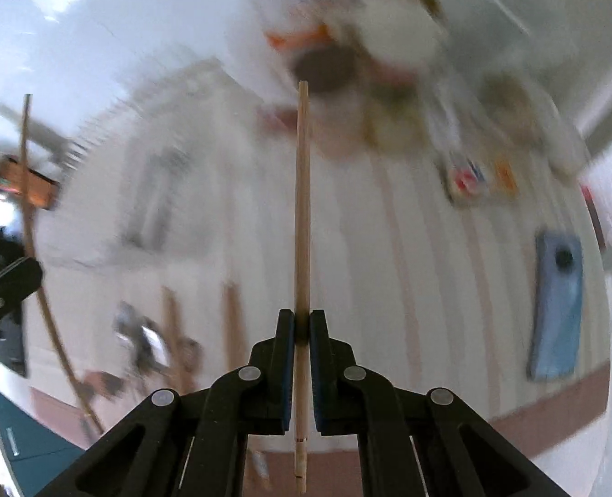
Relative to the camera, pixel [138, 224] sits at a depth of 325 millimetres.
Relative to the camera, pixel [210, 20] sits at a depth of 203 millimetres.
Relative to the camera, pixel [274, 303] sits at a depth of 272 millimetres.
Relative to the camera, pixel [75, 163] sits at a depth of 368 millimetres.
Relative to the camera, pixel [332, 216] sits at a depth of 281 millimetres.
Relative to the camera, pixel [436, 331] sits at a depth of 238 millimetres.
